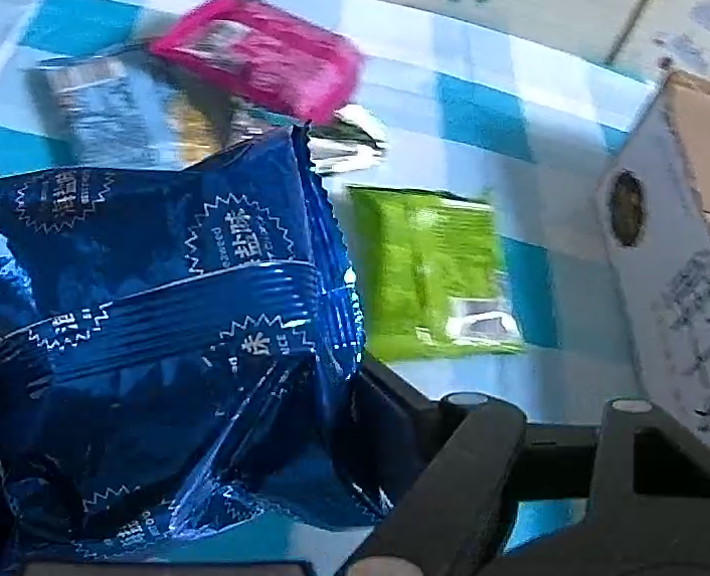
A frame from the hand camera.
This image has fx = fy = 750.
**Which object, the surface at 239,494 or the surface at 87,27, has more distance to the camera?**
surface at 87,27

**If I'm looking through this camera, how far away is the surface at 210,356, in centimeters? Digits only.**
11.1

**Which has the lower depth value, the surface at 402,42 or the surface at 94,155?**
surface at 94,155

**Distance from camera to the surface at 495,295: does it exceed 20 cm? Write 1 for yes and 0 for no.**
1

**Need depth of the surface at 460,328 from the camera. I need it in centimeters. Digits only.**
29.5

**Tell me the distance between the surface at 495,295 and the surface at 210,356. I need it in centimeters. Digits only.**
21.3

